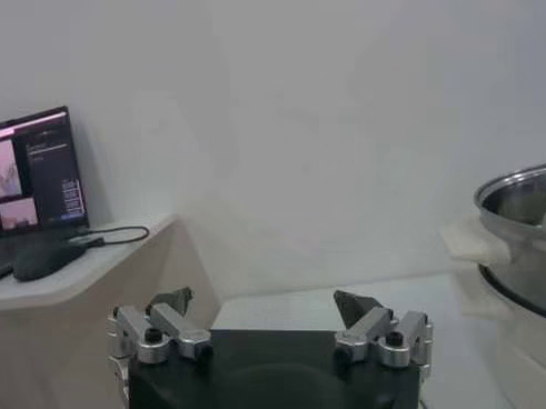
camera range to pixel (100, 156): 29.2in
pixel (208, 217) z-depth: 29.0in
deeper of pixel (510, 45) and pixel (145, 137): pixel (145, 137)
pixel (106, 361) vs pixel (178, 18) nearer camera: pixel (178, 18)
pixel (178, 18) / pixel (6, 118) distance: 17.5in
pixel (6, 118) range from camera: 29.7in
